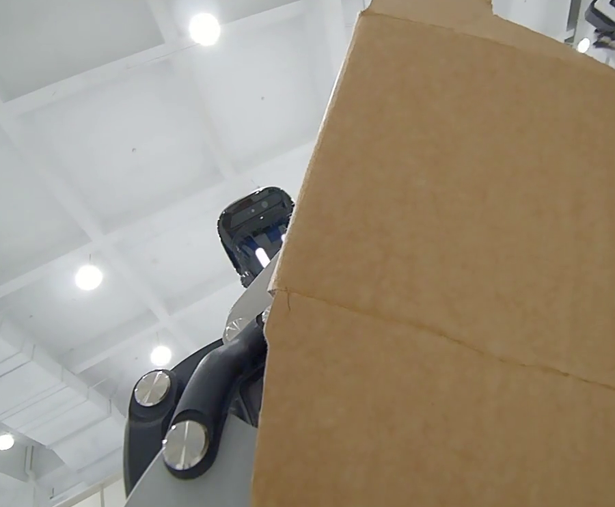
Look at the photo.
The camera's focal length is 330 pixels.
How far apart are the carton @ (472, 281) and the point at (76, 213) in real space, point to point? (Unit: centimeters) The distance is about 455.9 cm.
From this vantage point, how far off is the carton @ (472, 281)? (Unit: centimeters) Somewhere near 6.3 cm.
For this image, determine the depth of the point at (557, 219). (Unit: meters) 0.065 m.
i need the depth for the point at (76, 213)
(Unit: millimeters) Roughly 3705 mm.
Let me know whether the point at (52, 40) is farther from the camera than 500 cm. No.
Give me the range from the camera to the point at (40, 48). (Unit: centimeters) Around 267.9 cm.
